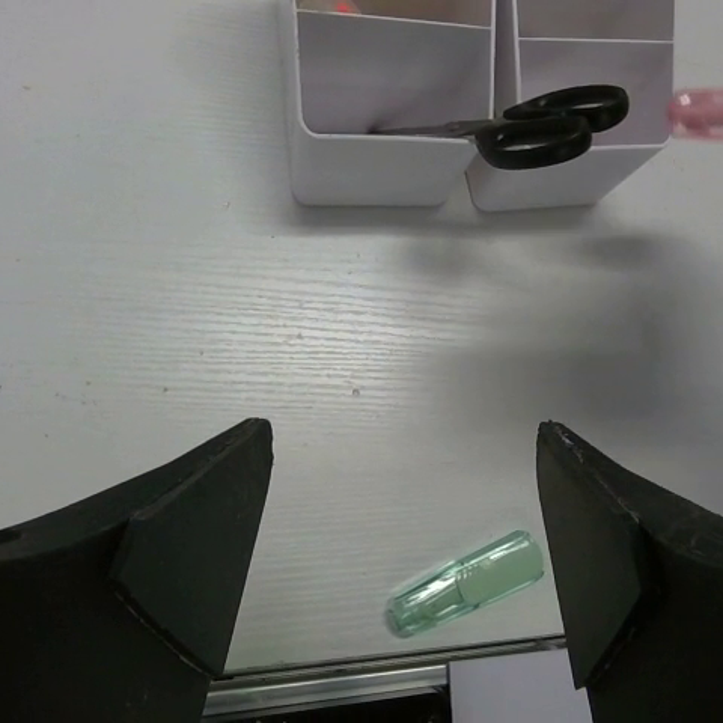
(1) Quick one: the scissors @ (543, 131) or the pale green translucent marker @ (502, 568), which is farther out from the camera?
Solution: the pale green translucent marker
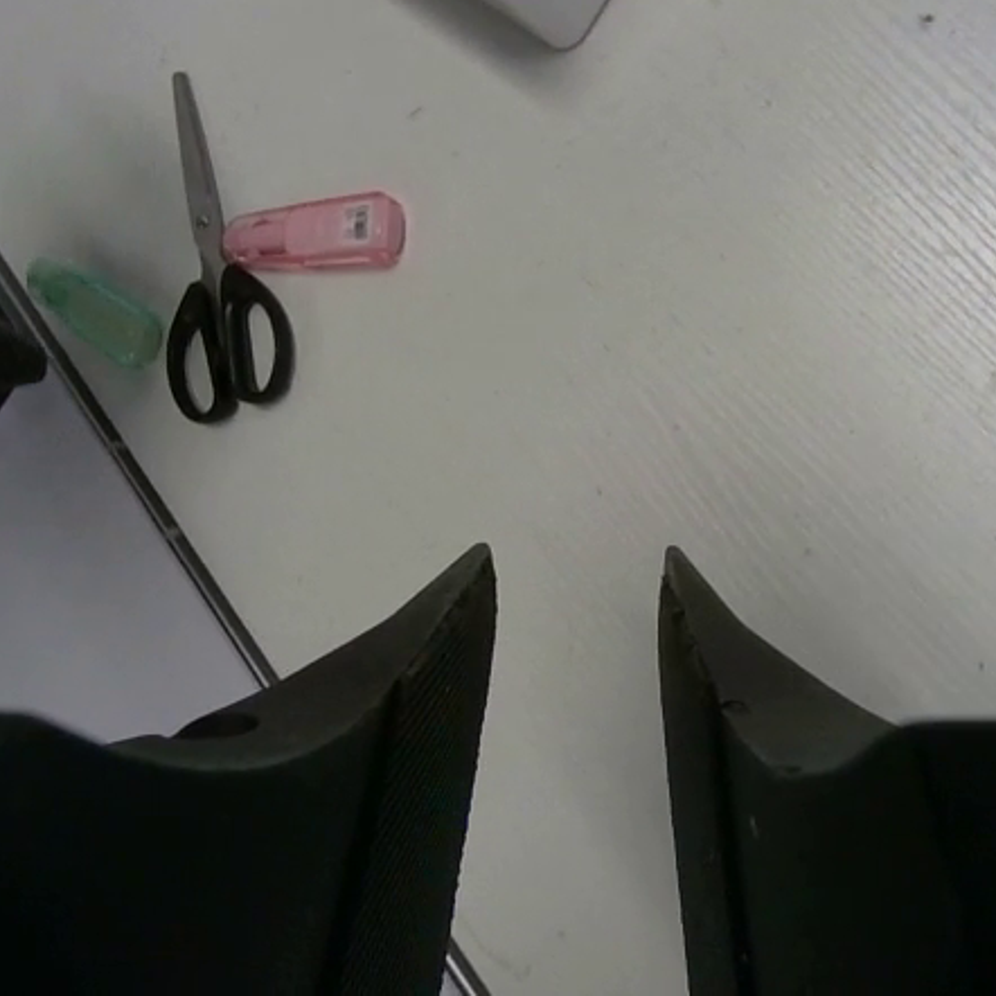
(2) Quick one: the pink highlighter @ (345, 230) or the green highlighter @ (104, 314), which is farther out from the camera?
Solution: the green highlighter
